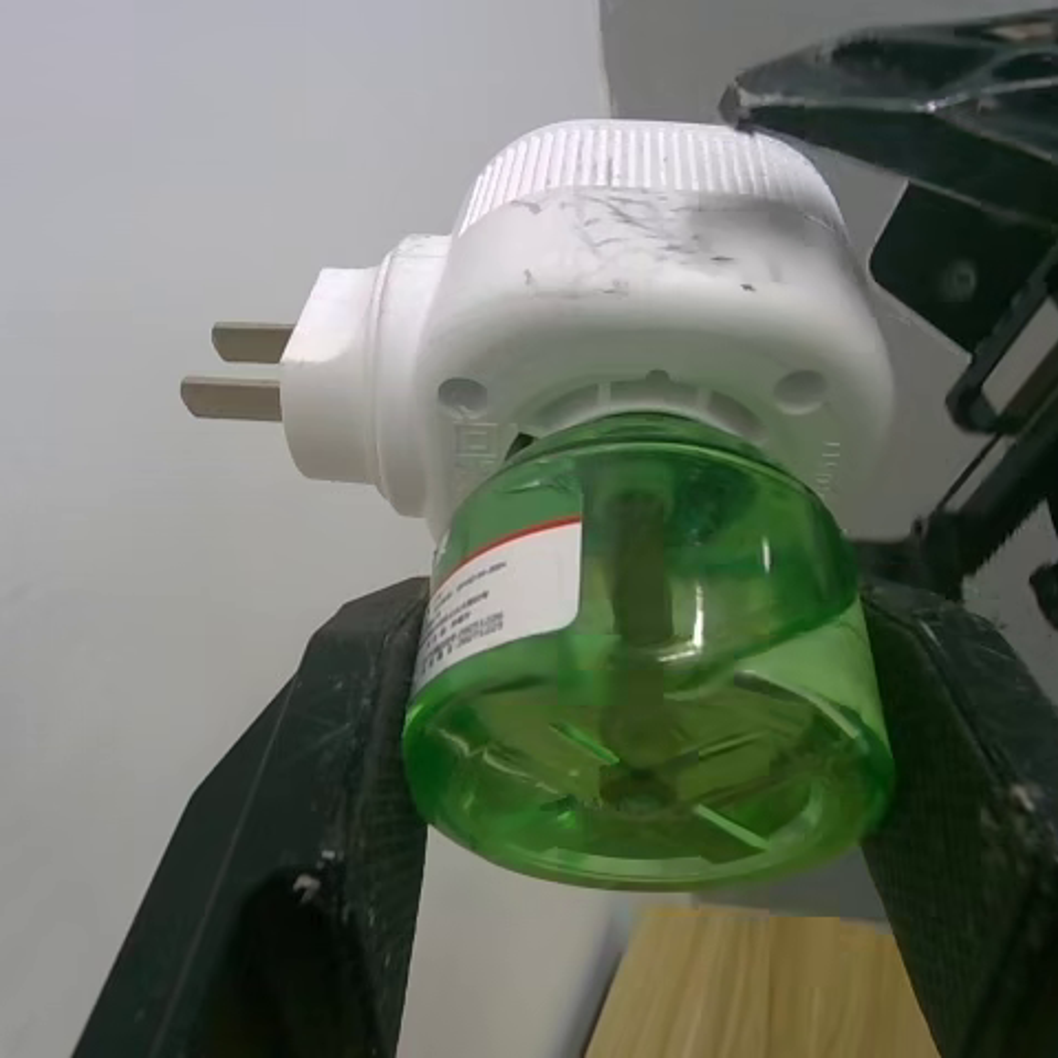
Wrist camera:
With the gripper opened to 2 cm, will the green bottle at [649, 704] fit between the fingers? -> No.
